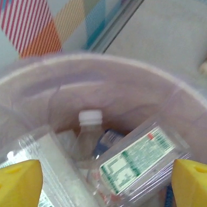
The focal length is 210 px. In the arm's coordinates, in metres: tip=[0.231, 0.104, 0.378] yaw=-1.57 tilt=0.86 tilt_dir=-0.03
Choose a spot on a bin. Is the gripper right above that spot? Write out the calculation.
Bin: pixel (97, 60)
Spot straight below the gripper: (101, 175)
Offset right in the image: about -0.005 m
Offset up in the image: about 0.098 m
Image right, in the arm's axes = (cos(yaw), sin(yaw)) = (cos(-1.57), sin(-1.57)) = (0.001, -1.000)
Image up, in the arm's axes = (-sin(yaw), cos(yaw)) = (1.000, 0.001)
Move = offset right * image right + offset up * image up = -0.005 * (0.001, -1.000) + 0.098 * (1.000, 0.001) = (0.098, 0.005) m
Goal = tip + move = (0.231, 0.104) + (0.098, 0.005) = (0.329, 0.109) m
Distance to move = sqrt(0.098^2 + 0.005^2) = 0.098 m
Lined up (within 0.02 m)? 0.098 >= 0.02, so no
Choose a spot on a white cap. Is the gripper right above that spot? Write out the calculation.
White cap: pixel (88, 122)
Spot straight below the gripper: (101, 175)
Offset right in the image: about -0.017 m
Offset up in the image: about 0.068 m
Image right, in the arm's axes = (cos(yaw), sin(yaw)) = (cos(-1.57), sin(-1.57)) = (0.001, -1.000)
Image up, in the arm's axes = (-sin(yaw), cos(yaw)) = (1.000, 0.001)
Move = offset right * image right + offset up * image up = -0.017 * (0.001, -1.000) + 0.068 * (1.000, 0.001) = (0.068, 0.017) m
Goal = tip + move = (0.231, 0.104) + (0.068, 0.017) = (0.299, 0.121) m
Distance to move = sqrt(0.068^2 + 0.017^2) = 0.070 m
Lined up (within 0.02 m)? 0.070 >= 0.02, so no
